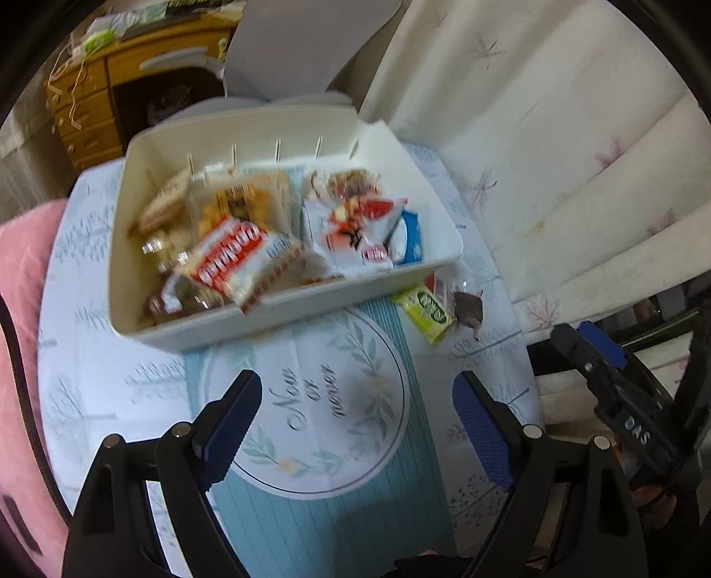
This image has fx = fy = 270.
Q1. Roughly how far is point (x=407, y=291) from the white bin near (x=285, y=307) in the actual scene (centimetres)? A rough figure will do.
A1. Around 15 cm.

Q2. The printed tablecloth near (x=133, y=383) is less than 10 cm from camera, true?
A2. No

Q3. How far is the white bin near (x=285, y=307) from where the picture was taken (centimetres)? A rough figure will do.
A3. The depth is 19 cm.

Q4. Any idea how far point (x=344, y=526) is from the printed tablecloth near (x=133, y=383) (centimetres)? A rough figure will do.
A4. Just about 24 cm.

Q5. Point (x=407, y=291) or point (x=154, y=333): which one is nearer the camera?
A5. Looks like point (x=154, y=333).

